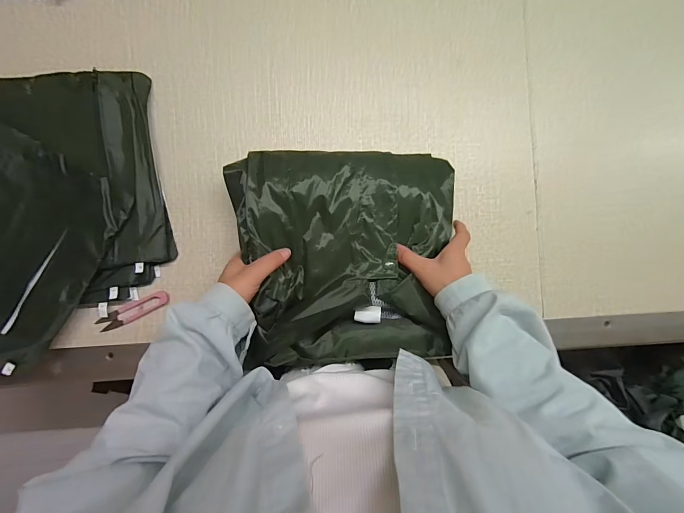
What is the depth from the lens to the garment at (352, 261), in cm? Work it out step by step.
Edge pixels: (225, 186), (454, 186)
True size across the line of sight ~ 28.2 cm
Apparent size = 454 - 225 = 229 px
Focal length ~ 340 px
Depth = focal length * true size / apparent size = 340 * 28.2 / 229 = 41.9 cm
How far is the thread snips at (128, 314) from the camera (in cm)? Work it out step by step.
Edge pixels: (100, 331), (170, 298)
True size across the line of sight ~ 10.8 cm
Apparent size = sqrt((170 - 100)**2 + (331 - 298)**2) = 77 px
Depth = focal length * true size / apparent size = 340 * 10.8 / 77 = 47.7 cm
